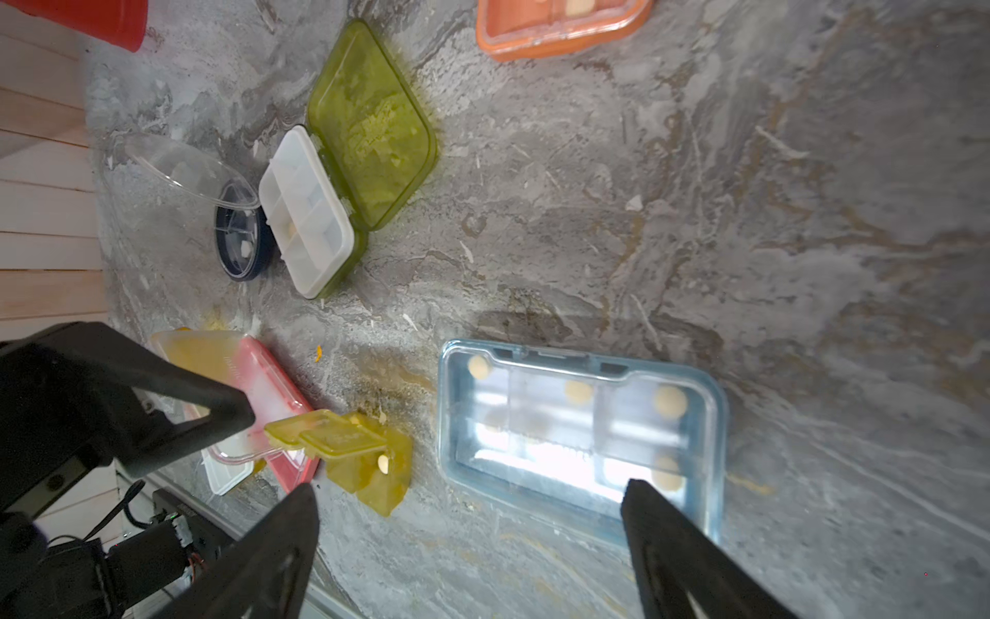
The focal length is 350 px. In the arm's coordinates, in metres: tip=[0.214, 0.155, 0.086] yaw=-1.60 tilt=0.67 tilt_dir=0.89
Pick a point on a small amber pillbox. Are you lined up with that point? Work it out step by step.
Small amber pillbox: pixel (374, 471)
Going straight down, the gripper lands at: (561, 416)
Error right in the picture: about -0.109 m
Error up in the picture: about -0.050 m
Picture right, in the arm's axes = (cos(yaw), sin(yaw)) = (cos(-1.60), sin(-1.60)) = (-0.029, -1.000)
Picture up, in the arm's axes = (-sin(yaw), cos(yaw)) = (1.000, -0.029)
Move = error right * picture right + error up * picture up = -0.109 * (-0.029, -1.000) + (-0.050) * (1.000, -0.029) = (-0.047, 0.110) m
Target = tip + move = (0.214, 0.155) + (-0.047, 0.110) = (0.167, 0.265) m
Distance to move = sqrt((-0.047)^2 + 0.110^2) = 0.120 m
Lined up (within 0.02 m)? 0.120 >= 0.02, so no
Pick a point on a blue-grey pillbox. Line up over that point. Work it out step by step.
Blue-grey pillbox: pixel (582, 428)
Going straight down, the gripper lands at: (561, 416)
Error right in the picture: about 0.009 m
Error up in the picture: about -0.004 m
Picture right, in the arm's axes = (cos(yaw), sin(yaw)) = (cos(-1.60), sin(-1.60)) = (-0.029, -1.000)
Picture up, in the arm's axes = (-sin(yaw), cos(yaw)) = (1.000, -0.029)
Move = error right * picture right + error up * picture up = 0.009 * (-0.029, -1.000) + (-0.004) * (1.000, -0.029) = (-0.004, -0.009) m
Target = tip + move = (0.214, 0.155) + (-0.004, -0.009) = (0.210, 0.146) m
Distance to move = sqrt((-0.004)^2 + (-0.009)^2) = 0.010 m
Lined up before the move (within 0.02 m)? 0.010 < 0.02, so yes
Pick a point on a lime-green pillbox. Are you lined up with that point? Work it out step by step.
Lime-green pillbox: pixel (374, 123)
Going straight down, the gripper lands at: (561, 416)
Error right in the picture: about -0.119 m
Error up in the picture: about 0.143 m
Picture right, in the arm's axes = (cos(yaw), sin(yaw)) = (cos(-1.60), sin(-1.60)) = (-0.029, -1.000)
Picture up, in the arm's axes = (-sin(yaw), cos(yaw)) = (1.000, -0.029)
Move = error right * picture right + error up * picture up = -0.119 * (-0.029, -1.000) + 0.143 * (1.000, -0.029) = (0.146, 0.115) m
Target = tip + move = (0.214, 0.155) + (0.146, 0.115) = (0.360, 0.270) m
Distance to move = sqrt(0.146^2 + 0.115^2) = 0.186 m
Lined up (within 0.02 m)? 0.186 >= 0.02, so no
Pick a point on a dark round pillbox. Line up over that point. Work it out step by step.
Dark round pillbox: pixel (240, 242)
Going straight down, the gripper lands at: (561, 416)
Error right in the picture: about -0.249 m
Error up in the picture: about 0.082 m
Picture right, in the arm's axes = (cos(yaw), sin(yaw)) = (cos(-1.60), sin(-1.60)) = (-0.029, -1.000)
Picture up, in the arm's axes = (-sin(yaw), cos(yaw)) = (1.000, -0.029)
Move = error right * picture right + error up * picture up = -0.249 * (-0.029, -1.000) + 0.082 * (1.000, -0.029) = (0.089, 0.247) m
Target = tip + move = (0.214, 0.155) + (0.089, 0.247) = (0.303, 0.402) m
Distance to move = sqrt(0.089^2 + 0.247^2) = 0.263 m
Lined up before the move (within 0.02 m)? 0.263 >= 0.02, so no
